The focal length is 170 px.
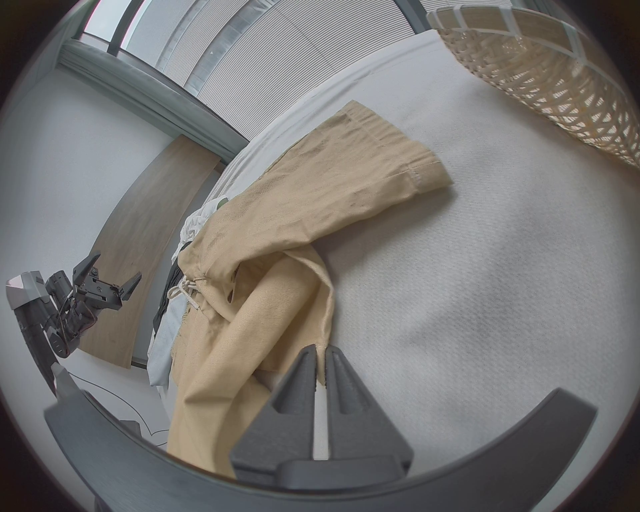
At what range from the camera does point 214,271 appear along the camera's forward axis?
0.11 metres

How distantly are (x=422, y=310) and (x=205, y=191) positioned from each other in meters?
1.46

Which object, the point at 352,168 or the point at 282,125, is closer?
the point at 352,168

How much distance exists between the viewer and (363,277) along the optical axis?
0.10 meters

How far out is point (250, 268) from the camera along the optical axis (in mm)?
118

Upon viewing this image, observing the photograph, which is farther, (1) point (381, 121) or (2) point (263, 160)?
(2) point (263, 160)

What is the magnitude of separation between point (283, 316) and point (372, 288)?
53 mm

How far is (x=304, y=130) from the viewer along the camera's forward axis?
295 mm

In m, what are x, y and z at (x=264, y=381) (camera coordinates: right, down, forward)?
(-0.041, 0.092, 0.108)

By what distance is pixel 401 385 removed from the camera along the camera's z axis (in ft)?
0.20

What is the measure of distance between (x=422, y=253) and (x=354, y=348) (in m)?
0.06

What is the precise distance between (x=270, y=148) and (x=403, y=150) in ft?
1.41

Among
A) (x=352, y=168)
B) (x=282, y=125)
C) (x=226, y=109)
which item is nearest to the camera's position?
(x=352, y=168)

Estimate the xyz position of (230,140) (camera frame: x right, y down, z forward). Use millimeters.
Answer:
(-649, -845, 1026)

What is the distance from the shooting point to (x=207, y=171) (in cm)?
105.4

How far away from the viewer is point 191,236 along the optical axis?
19.55 inches

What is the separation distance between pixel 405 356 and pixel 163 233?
3.860 ft

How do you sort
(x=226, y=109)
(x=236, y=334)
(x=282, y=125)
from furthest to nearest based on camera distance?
(x=226, y=109)
(x=282, y=125)
(x=236, y=334)

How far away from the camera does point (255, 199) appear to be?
0.16m

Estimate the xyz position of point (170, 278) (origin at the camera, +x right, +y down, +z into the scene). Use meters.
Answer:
(-0.450, 0.066, 0.421)

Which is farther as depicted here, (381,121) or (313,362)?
(381,121)

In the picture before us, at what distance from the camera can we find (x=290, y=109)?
2.315 feet

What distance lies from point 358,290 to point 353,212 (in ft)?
0.14
